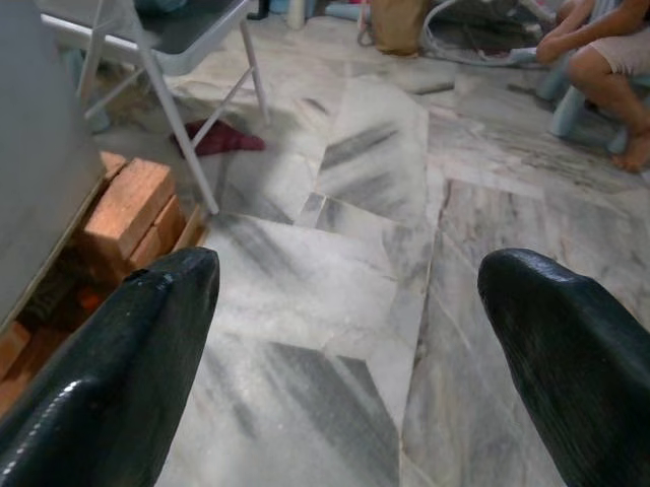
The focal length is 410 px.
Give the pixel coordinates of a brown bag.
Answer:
(401, 21)

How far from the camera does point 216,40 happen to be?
34.48 inches

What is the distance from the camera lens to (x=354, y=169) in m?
1.212

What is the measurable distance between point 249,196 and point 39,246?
54.2 centimetres

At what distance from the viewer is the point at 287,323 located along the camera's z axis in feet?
2.917

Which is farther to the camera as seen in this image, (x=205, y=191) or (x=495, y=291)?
(x=205, y=191)

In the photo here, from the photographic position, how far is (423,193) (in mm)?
1183

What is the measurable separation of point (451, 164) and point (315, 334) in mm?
723

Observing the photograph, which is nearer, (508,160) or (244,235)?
(244,235)

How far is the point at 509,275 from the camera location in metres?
0.089

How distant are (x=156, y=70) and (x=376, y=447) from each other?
81.3cm

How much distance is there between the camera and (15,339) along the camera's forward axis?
69.2cm

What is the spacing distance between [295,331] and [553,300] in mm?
833

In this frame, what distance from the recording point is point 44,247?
643mm

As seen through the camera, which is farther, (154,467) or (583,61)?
(583,61)

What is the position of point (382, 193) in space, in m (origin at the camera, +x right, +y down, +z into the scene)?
(0.162, -0.134, 1.164)

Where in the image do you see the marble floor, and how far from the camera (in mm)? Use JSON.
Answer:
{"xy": [346, 202], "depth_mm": 1125}

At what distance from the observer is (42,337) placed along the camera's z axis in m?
0.736

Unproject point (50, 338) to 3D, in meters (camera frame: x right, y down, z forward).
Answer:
(-0.495, 0.176, 0.737)
